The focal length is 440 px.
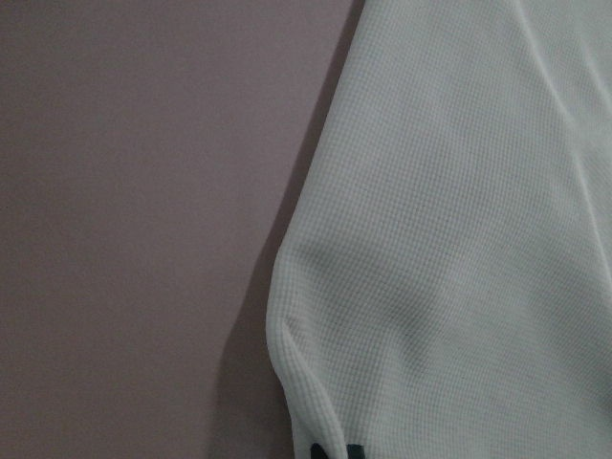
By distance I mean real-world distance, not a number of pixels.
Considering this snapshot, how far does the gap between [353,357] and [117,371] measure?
0.284 ft

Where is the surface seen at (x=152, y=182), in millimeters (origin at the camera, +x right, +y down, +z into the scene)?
(-55, -18, 160)

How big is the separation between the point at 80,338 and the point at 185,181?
0.064 m

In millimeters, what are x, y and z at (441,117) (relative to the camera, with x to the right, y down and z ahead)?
(63, -54, 209)

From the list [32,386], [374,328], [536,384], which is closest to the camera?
[32,386]

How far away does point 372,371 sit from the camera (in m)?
0.177

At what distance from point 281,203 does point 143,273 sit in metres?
0.058

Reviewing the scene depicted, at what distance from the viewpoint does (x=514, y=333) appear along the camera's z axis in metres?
0.218

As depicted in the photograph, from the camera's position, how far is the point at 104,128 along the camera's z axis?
0.511 ft

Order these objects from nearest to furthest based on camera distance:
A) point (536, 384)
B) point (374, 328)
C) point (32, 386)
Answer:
point (32, 386) < point (374, 328) < point (536, 384)

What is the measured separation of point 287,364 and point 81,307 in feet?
0.238

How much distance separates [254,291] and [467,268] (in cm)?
9.8

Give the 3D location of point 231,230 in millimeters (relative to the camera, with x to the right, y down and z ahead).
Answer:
(-29, 0, 170)

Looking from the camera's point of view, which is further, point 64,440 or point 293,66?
point 293,66

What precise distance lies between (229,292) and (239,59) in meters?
0.092

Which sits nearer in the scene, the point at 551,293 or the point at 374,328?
the point at 374,328

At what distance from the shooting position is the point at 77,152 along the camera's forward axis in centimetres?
15.2

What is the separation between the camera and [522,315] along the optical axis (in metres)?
0.221

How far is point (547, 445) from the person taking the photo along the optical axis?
21.9 centimetres

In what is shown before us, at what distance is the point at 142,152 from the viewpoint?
160 millimetres

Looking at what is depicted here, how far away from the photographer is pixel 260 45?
180 millimetres

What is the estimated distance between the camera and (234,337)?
0.167 m

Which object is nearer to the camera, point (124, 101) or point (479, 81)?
point (124, 101)
